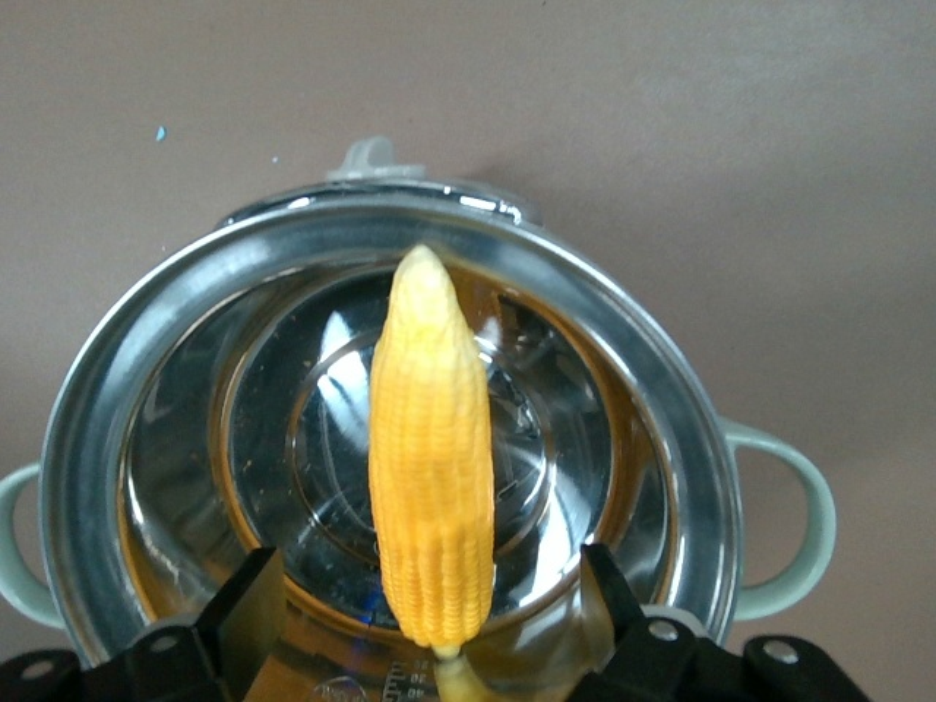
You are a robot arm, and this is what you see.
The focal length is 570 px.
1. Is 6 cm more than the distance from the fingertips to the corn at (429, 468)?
yes
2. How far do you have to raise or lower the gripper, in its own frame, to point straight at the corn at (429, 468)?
2.2 cm up
